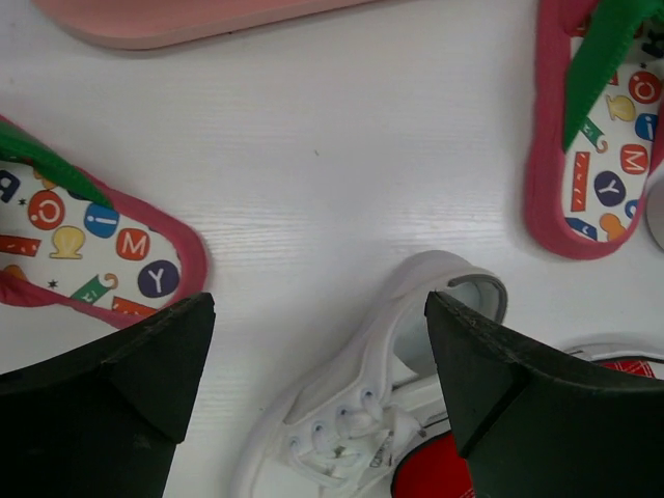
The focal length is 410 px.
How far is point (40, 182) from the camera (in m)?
0.261
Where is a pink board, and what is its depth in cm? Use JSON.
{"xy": [132, 25], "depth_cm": 27.9}
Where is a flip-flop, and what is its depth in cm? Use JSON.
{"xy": [86, 248], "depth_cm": 26.2}
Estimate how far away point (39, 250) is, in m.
0.260
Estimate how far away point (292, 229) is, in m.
0.308
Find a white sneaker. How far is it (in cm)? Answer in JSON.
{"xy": [333, 435], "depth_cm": 23.6}
